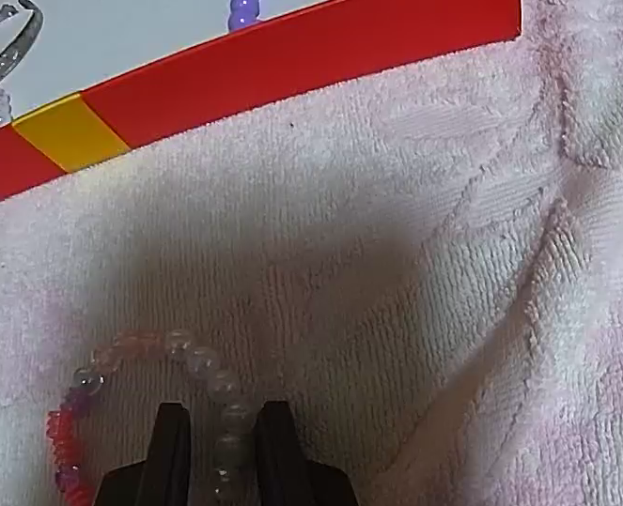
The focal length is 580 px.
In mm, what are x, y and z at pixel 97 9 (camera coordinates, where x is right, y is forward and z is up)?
(-87, 217, 104)

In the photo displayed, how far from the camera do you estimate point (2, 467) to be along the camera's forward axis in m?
0.134

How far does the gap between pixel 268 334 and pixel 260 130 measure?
0.062 m

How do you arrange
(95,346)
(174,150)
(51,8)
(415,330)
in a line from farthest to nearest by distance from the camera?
(51,8) → (174,150) → (95,346) → (415,330)

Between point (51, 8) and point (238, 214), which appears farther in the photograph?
point (51, 8)

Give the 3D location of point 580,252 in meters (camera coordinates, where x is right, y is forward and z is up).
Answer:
(0.056, 0.111, 0.001)

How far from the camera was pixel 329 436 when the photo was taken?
0.380ft

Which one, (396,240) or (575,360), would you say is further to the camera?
(396,240)

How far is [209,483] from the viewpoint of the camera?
0.385 ft

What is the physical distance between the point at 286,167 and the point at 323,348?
52 millimetres

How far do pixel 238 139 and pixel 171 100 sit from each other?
0.072 feet

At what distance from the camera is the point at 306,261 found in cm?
13.7

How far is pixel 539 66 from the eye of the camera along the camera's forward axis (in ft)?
0.488

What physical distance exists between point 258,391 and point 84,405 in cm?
4.8

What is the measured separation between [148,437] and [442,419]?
0.067m

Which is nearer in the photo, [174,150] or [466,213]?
[466,213]

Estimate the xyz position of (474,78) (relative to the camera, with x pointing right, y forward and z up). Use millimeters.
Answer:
(46, 150, 48)

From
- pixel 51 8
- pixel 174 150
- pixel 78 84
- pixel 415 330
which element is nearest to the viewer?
pixel 415 330

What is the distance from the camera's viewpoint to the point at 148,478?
89mm

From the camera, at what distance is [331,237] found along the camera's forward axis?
13.9 cm

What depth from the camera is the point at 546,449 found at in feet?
0.333

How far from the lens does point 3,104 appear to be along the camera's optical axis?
0.201m

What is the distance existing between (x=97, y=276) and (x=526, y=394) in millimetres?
115
